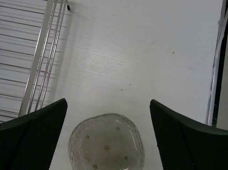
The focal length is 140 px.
- depth at the pale translucent grey plate located at column 106, row 143: 29.1 cm
- point column 17, row 63 depth value: 30.5 cm
- direct distance point column 17, row 63–the pale translucent grey plate located at column 106, row 143: 26.1 cm
- true distance point column 121, row 121 to point column 73, row 36: 21.7 cm
- Euclidean point column 129, row 129–point column 172, row 116: 20.9 cm
- viewer distance to point column 172, row 116: 9.7 cm
